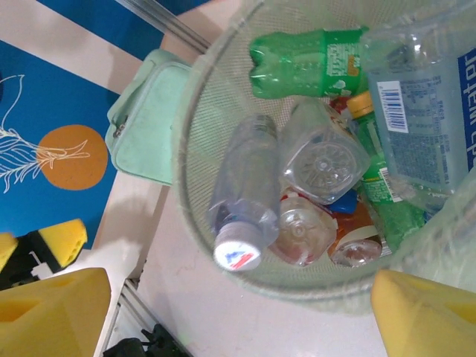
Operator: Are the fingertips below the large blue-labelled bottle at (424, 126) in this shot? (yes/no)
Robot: yes
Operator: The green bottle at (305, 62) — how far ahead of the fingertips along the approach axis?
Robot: 20.3 centimeters
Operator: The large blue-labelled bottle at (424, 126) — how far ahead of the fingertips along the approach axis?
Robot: 9.2 centimeters
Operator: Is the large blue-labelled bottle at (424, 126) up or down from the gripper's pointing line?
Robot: up
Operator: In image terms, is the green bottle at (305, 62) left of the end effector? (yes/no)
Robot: no
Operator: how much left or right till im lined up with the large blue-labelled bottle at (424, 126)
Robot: right 10.4 centimeters
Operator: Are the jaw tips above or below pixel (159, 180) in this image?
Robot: below
